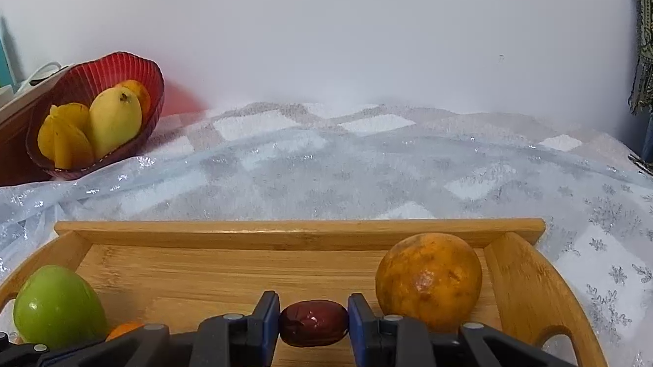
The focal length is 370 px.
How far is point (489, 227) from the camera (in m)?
0.21
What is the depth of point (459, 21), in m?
0.41
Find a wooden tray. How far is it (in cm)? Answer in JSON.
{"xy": [175, 274], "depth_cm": 22.8}
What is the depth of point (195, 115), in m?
0.54
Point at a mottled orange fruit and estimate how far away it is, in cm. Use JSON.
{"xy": [428, 278], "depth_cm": 15.1}
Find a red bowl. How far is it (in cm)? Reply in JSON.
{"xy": [82, 81], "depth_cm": 45.7}
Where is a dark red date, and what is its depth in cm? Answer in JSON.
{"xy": [313, 323], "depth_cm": 12.3}
